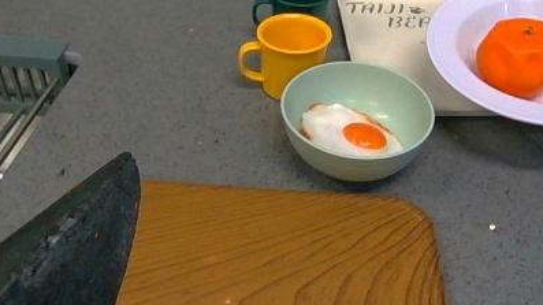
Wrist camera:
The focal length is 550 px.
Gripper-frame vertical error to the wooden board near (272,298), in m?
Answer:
down by 0.251
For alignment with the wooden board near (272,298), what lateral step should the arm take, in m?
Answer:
left by 0.037
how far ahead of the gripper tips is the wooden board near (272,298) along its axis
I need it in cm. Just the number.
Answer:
16.5
